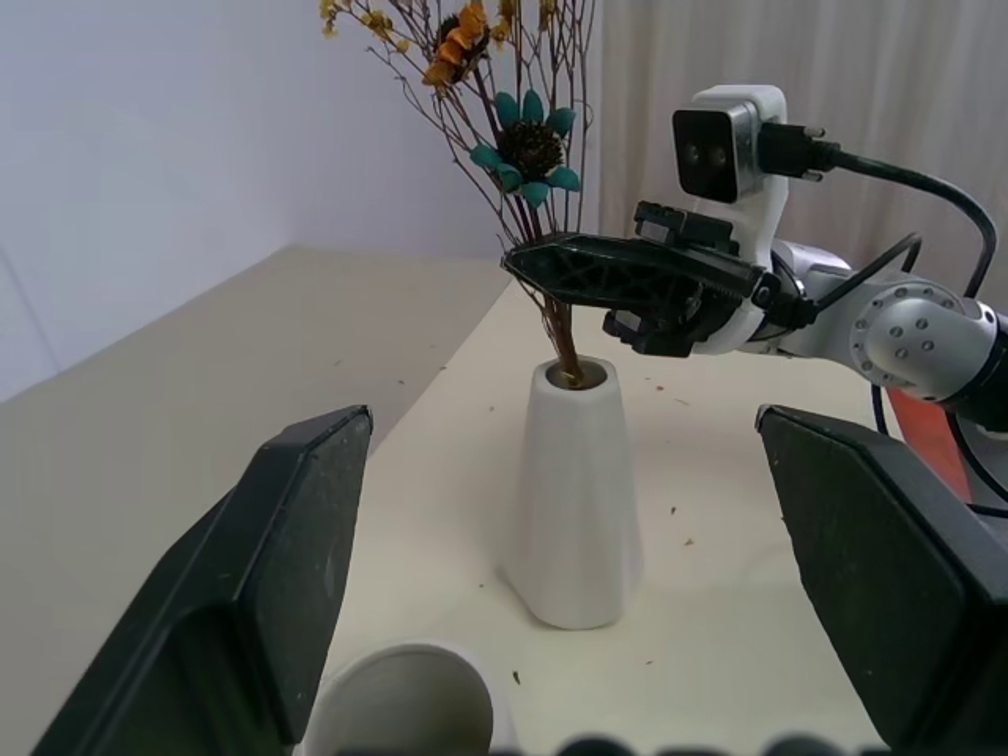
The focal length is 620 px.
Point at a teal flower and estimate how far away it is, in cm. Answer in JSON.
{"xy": [526, 161], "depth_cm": 21.7}
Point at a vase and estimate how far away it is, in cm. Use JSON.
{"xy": [575, 552], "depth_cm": 31.1}
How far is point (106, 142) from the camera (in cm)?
65.0
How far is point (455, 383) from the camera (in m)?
0.57
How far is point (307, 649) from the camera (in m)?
0.07
